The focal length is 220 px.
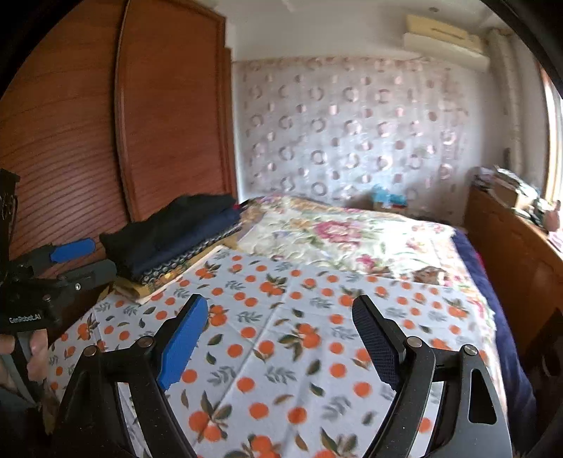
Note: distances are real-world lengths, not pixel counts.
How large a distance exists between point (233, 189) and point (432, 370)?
4.741 ft

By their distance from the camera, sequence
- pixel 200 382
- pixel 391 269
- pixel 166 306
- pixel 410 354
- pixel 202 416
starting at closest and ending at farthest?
pixel 410 354 → pixel 202 416 → pixel 200 382 → pixel 166 306 → pixel 391 269

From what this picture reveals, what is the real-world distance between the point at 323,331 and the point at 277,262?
20.6 cm

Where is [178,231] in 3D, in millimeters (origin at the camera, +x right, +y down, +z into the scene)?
(-210, -19, 417)

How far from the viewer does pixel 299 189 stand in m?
2.137

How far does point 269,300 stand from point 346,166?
179.5 cm

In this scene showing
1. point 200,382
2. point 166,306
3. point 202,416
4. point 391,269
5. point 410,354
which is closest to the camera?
point 410,354

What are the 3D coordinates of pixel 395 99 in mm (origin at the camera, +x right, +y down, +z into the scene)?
(984, -1210, 1413)

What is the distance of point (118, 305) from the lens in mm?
348

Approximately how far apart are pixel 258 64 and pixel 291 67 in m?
0.345

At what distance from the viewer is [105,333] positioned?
0.917ft

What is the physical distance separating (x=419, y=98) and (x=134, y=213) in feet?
7.133

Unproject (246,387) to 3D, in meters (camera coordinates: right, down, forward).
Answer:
(-0.045, 0.191, 0.237)

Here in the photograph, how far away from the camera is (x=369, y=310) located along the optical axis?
10.1 cm

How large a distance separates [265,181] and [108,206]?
173.1cm

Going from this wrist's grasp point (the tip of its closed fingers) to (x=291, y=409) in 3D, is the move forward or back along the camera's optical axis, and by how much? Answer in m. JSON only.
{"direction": "forward", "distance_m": 0.080}

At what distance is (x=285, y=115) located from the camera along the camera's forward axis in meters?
1.827

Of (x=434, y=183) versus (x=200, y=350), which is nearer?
(x=200, y=350)

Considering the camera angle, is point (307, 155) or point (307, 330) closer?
point (307, 330)

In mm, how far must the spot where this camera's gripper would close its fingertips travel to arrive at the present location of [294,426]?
190

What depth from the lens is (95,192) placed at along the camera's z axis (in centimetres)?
55.8

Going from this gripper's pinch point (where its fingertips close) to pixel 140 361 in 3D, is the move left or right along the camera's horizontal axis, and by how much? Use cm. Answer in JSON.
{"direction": "left", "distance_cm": 5.6}

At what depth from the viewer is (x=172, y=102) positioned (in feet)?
2.491

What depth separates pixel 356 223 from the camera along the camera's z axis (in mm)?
1251

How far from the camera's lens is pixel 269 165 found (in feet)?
6.951

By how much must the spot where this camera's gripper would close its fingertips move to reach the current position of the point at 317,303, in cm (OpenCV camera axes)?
(6.2, 7.3, 24.3)

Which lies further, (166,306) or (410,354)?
(166,306)
